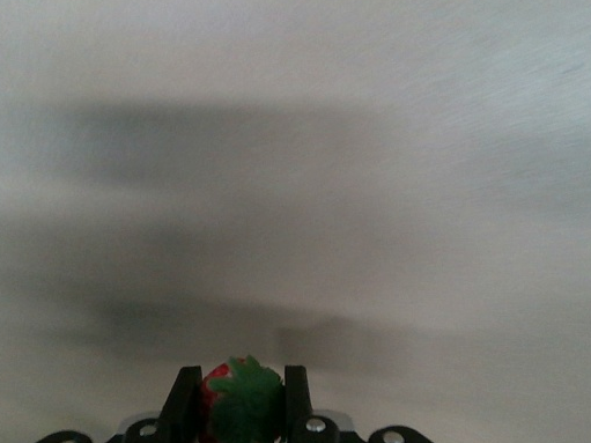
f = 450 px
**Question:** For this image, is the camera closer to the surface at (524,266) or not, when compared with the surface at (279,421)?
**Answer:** no

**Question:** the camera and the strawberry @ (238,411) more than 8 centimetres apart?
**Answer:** yes

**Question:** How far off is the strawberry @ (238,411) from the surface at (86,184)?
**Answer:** around 12.7 centimetres

